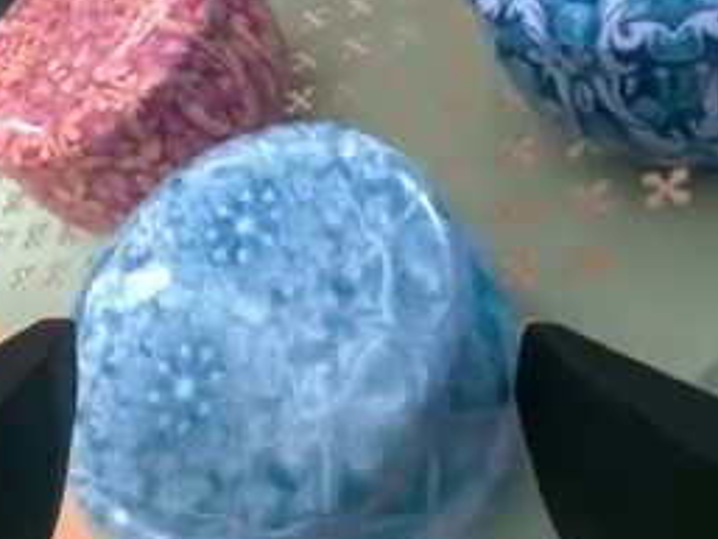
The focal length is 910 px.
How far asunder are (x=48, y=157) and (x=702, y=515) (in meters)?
0.116

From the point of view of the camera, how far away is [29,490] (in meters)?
0.086

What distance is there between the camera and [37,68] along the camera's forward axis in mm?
164

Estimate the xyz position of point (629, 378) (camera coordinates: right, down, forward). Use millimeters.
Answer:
(26, 10, 93)

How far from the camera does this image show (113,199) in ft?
0.527

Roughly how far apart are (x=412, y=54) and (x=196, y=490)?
0.105m

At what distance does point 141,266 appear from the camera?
12.0 centimetres

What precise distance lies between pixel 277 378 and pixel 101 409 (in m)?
0.025

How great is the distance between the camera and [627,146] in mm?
129

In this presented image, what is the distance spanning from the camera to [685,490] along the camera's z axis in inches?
3.16

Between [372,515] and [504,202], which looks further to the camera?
[504,202]

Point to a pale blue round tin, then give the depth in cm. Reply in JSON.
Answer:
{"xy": [283, 269], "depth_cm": 11.4}

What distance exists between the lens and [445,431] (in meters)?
0.110

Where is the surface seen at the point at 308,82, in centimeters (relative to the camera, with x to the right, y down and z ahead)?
(-1.1, -3.9, 18.8)

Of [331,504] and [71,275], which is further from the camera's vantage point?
[71,275]

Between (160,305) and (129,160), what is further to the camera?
(129,160)

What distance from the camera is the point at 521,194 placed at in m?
0.152

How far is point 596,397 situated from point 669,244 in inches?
2.06
